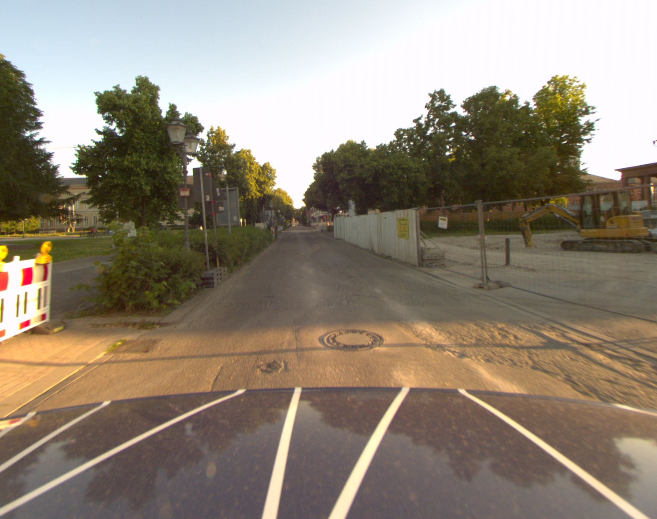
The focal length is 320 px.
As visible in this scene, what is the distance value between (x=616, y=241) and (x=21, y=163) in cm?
3224

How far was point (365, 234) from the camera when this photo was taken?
1896 centimetres

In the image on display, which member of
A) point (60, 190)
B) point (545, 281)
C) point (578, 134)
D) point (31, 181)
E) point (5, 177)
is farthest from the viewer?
point (578, 134)

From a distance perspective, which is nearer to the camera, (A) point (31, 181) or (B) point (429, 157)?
(A) point (31, 181)

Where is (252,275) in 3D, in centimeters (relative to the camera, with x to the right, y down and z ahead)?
(-269, 54, 1100)

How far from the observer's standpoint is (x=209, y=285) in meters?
7.64

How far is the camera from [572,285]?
8.06m

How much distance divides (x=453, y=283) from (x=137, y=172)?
67.3ft

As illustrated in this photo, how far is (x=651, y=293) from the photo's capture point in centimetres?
701

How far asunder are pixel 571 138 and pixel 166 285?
60.0 metres

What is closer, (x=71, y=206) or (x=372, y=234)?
(x=372, y=234)

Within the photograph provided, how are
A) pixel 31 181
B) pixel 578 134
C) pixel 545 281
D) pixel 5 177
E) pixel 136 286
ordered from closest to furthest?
pixel 136 286 → pixel 545 281 → pixel 5 177 → pixel 31 181 → pixel 578 134

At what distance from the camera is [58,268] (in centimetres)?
1182

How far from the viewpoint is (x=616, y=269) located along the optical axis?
9887mm

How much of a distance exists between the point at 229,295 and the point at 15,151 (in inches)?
746

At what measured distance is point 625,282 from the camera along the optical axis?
8.05m

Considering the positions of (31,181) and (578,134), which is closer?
(31,181)

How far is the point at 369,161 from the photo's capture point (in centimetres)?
3003

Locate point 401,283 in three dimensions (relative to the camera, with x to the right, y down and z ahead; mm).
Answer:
(1921, 623, 8920)

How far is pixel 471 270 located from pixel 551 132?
168 feet

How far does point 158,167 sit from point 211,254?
57.6ft

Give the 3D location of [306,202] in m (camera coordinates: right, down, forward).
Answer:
(-4.51, -11.15, 60.64)

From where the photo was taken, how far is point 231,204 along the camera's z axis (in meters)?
13.4
